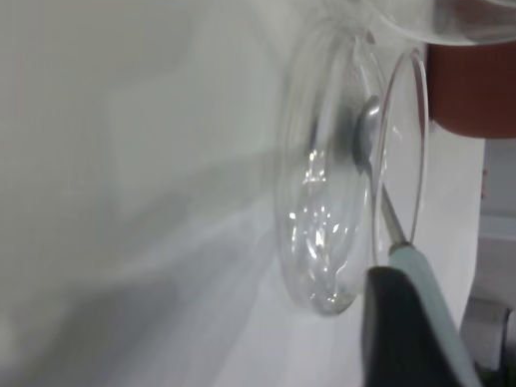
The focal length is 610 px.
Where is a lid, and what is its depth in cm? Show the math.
Pixel: (323, 193)
Opposite edges: (316, 311), (337, 20)
Size in pixels = √((337 - 316)² + (311 - 20)²) = 292 px
Real size ≈ 9.3 cm
Depth = focal length × real size / size in pixels = 610 × 9.3 / 292 = 19.4 cm
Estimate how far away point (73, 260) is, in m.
0.090
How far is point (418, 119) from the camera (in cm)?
34.6
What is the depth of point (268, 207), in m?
0.155
